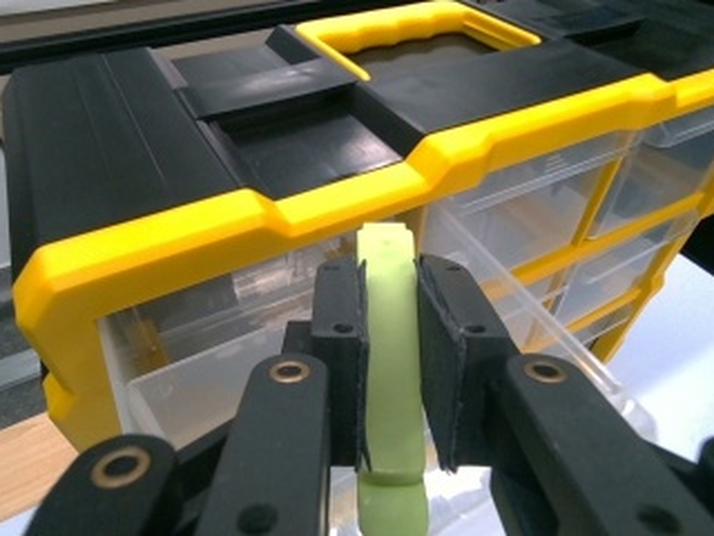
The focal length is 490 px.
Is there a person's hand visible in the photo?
No
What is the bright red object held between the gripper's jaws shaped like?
The held object is light green rather than red, and it is shaped like a long, narrow bar.
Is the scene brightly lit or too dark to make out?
Brightly lit
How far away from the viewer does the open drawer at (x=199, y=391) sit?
13.5 cm
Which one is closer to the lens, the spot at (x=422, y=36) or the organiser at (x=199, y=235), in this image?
the organiser at (x=199, y=235)
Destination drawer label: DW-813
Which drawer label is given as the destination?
The destination drawer label is DW-813.
